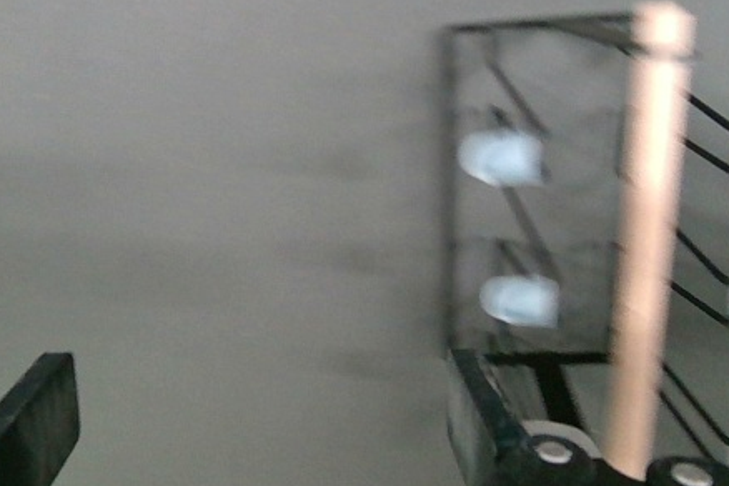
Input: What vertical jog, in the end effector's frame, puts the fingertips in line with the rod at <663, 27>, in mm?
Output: 100 mm up
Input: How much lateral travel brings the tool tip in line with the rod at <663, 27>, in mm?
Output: 140 mm to the right
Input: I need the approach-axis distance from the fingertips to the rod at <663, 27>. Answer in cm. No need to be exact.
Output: roughly 8 cm
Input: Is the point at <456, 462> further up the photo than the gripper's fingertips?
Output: no
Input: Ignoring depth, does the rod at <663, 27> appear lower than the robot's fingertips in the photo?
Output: no
